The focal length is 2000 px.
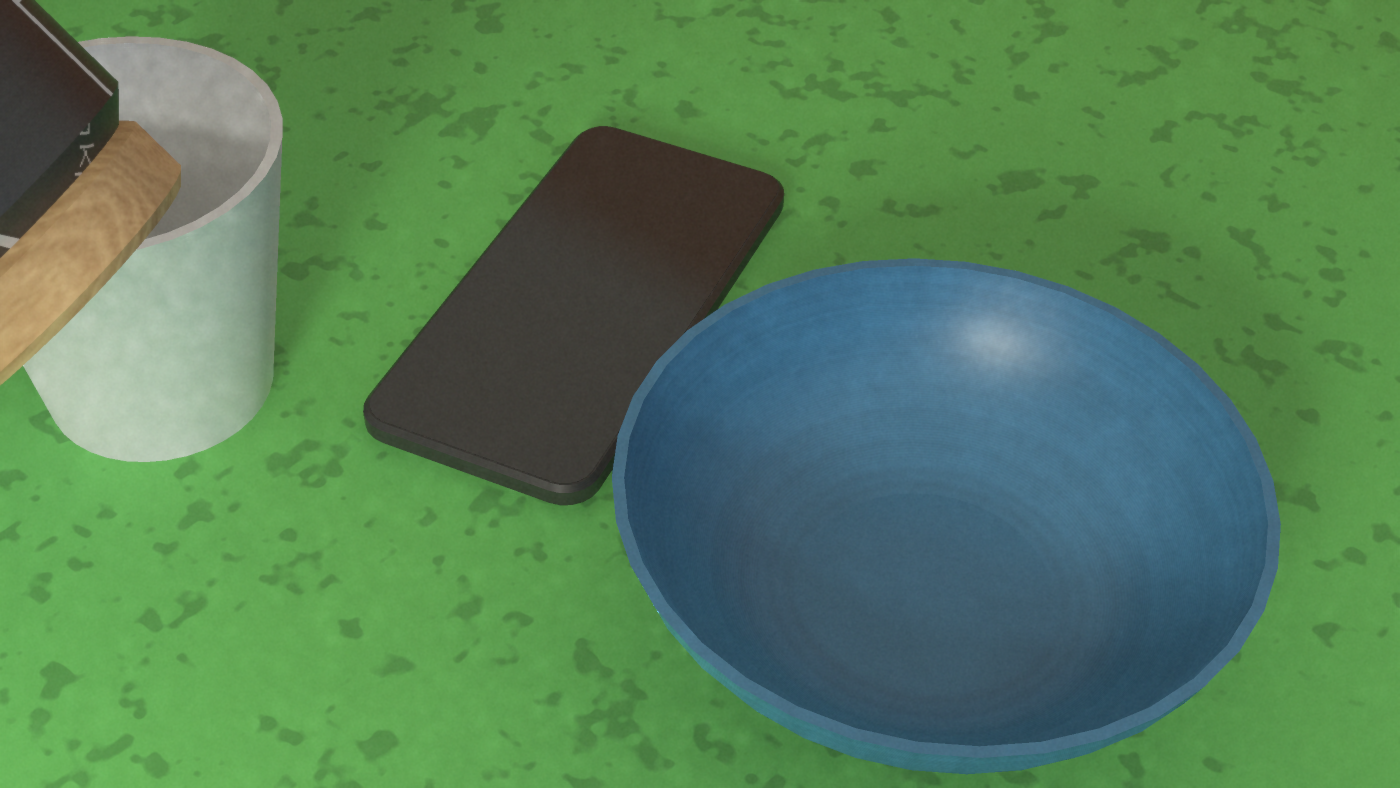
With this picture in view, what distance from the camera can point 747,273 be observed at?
61.0 cm

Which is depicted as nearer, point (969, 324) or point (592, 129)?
point (969, 324)

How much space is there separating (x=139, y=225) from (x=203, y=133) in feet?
0.724

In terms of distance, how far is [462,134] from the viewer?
2.148 feet

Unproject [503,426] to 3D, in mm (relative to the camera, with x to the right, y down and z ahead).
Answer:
(-54, 9, 551)

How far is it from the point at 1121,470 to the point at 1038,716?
0.080 meters

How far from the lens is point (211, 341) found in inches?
20.54

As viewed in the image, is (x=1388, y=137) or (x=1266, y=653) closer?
(x=1266, y=653)

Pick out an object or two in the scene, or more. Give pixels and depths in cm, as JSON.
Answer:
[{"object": "bowl", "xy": [945, 513], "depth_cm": 53.8}]

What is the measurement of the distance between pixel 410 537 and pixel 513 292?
0.091 m

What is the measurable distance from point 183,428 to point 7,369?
0.211 meters

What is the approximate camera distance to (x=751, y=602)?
0.512m

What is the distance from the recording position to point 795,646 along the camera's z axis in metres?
0.505

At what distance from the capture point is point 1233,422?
1.659 feet

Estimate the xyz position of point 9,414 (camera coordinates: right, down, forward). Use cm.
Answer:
(-19.4, 0.6, 56.2)

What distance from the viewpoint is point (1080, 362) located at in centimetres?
54.1

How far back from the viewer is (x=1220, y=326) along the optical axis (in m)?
0.598

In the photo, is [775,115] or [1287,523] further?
[775,115]
